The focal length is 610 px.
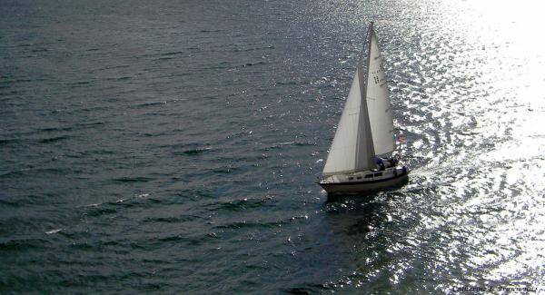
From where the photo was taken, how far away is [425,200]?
222ft

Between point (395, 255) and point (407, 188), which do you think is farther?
point (407, 188)

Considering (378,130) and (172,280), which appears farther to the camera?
(378,130)

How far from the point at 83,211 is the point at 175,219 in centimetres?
1013

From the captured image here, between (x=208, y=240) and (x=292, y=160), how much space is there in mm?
19616

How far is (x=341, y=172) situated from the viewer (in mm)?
70500

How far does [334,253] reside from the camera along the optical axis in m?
59.4

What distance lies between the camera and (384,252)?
59312 mm

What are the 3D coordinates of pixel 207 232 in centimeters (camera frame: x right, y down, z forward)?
(-662, 871, 6247)

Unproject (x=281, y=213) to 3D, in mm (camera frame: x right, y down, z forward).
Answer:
(928, 7133, 65875)

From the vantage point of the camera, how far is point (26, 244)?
60.4 m

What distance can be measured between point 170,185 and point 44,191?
14.3m

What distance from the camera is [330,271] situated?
56.6 metres

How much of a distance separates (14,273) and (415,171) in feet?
148

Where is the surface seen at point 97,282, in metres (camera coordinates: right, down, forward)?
(-15.80, 12.23, 55.34)

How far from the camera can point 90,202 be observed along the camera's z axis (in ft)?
221

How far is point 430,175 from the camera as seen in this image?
72.1 meters

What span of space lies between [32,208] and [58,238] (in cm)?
750

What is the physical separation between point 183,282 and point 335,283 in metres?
13.7

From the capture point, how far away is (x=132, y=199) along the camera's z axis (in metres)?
68.3
